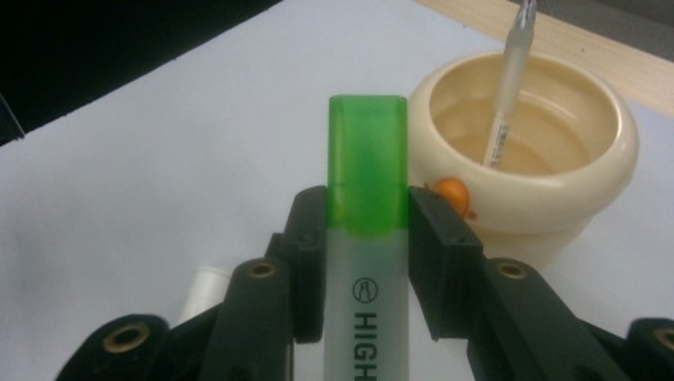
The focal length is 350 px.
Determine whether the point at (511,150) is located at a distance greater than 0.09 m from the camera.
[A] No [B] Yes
[B]
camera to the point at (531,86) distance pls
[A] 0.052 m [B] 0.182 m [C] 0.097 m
[B]
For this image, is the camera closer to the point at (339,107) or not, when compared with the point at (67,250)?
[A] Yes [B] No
[A]
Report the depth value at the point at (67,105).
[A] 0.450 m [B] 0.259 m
[A]
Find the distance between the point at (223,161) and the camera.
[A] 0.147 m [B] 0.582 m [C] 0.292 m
[C]
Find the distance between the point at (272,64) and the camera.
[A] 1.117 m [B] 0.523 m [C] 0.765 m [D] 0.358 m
[D]
